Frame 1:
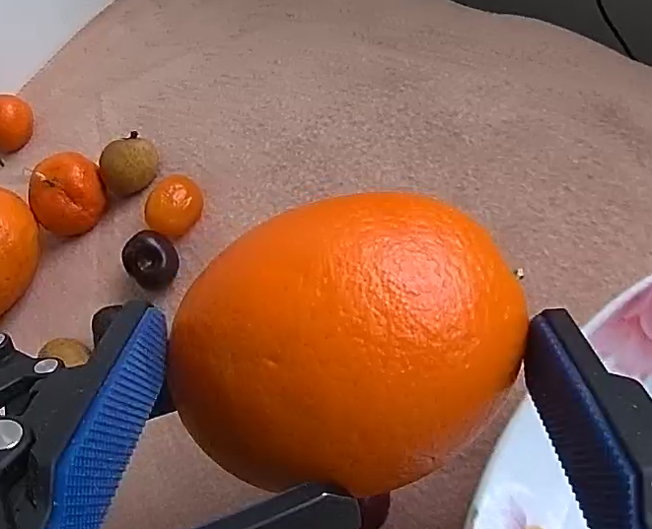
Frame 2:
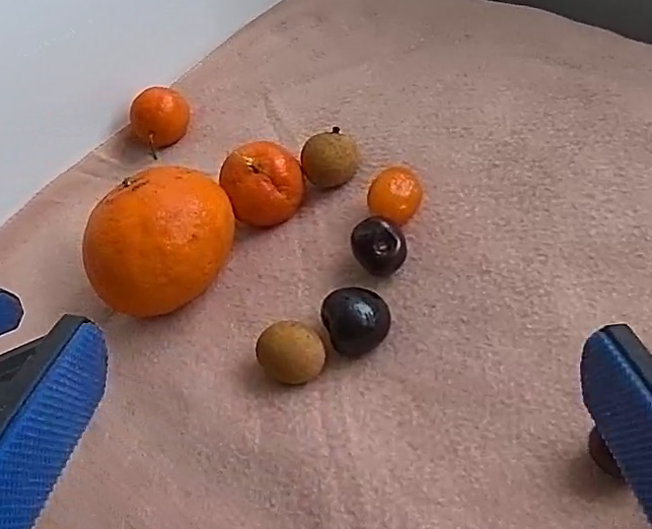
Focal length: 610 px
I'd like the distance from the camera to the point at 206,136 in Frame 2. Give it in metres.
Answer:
Around 0.36m
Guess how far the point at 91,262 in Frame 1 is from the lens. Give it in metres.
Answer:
Around 0.28m
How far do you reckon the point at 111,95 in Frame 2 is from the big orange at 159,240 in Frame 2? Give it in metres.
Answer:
Around 0.16m
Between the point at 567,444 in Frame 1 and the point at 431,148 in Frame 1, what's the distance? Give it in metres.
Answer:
Around 0.16m
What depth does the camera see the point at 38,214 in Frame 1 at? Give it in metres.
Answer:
Around 0.28m
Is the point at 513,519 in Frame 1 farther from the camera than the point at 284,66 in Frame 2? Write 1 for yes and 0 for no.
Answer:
0
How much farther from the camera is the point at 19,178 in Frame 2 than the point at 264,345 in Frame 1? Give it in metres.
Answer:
0.24m
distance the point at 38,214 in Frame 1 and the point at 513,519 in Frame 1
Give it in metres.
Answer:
Around 0.25m
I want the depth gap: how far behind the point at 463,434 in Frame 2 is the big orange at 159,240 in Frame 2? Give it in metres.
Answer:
Around 0.04m
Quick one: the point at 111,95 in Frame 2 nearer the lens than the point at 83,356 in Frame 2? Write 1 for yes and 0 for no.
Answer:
0
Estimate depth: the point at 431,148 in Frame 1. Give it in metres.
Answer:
Around 0.24m
